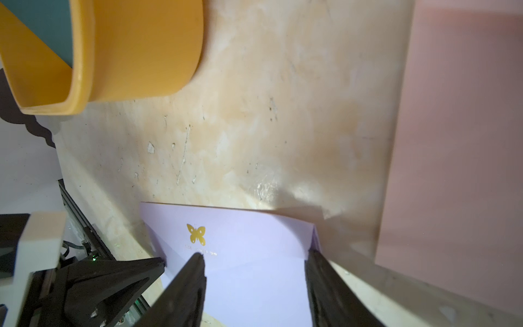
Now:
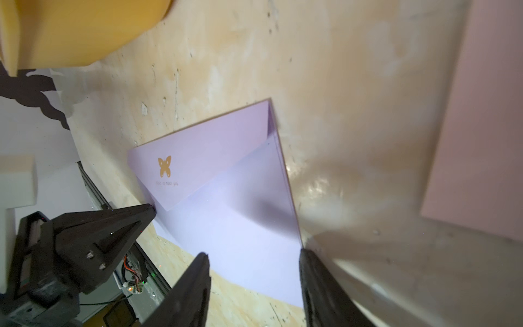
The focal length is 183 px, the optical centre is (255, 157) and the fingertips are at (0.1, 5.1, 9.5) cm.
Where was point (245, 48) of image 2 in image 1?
[251, 125]
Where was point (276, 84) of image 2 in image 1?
[274, 155]
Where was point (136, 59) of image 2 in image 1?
[148, 107]
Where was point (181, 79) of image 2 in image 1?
[192, 133]
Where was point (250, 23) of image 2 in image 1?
[255, 110]
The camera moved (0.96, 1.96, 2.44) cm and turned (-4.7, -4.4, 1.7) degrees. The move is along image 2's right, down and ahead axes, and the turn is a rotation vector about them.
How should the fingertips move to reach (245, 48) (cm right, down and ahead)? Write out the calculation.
Same point in image 1: (251, 125)
Lens distortion: small
Corrected for the turn = (251, 125) rotated by (4.7, 4.4, -1.7) degrees = (264, 109)
Shift in y = 109 - 48 = 61 px
Pixels from centre = 109 - 157 = -48 px
Depth = (focal length × move down - pixels from centre × move ahead) / shift = (183 × 1.96 - (-48) × 2.44) / 61 = (358.68 - (-117.12)) / 61 = 475.8 / 61 = 7.8 cm
Right of the camera ≈ -0.4 cm
Down from the camera ≈ -4.3 cm
Offset = (right, down, depth) - fingertips = (-0.4, -4.3, 7.8) - (0.1, 5.1, 9.5) = (-0.5, -9.4, -1.7) cm
If I closed now, would that point be between the fingertips? no
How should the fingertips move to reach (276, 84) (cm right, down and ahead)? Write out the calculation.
Same point in image 1: (274, 155)
Lens distortion: small
Corrected for the turn = (274, 155) rotated by (4.7, 4.4, -1.7) degrees = (288, 139)
Shift in y = 139 - 84 = 55 px
Pixels from centre = 139 - 157 = -18 px
Depth = (focal length × move down - pixels from centre × move ahead) / shift = (183 × 1.96 - (-18) × 2.44) / 55 = (358.68 - (-43.92)) / 55 = 402.6 / 55 = 7.3 cm
Right of the camera ≈ 0.9 cm
Down from the camera ≈ -2.7 cm
Offset = (right, down, depth) - fingertips = (0.9, -2.7, 7.3) - (0.1, 5.1, 9.5) = (0.8, -7.8, -2.2) cm
If I closed now, would that point be between the fingertips? no
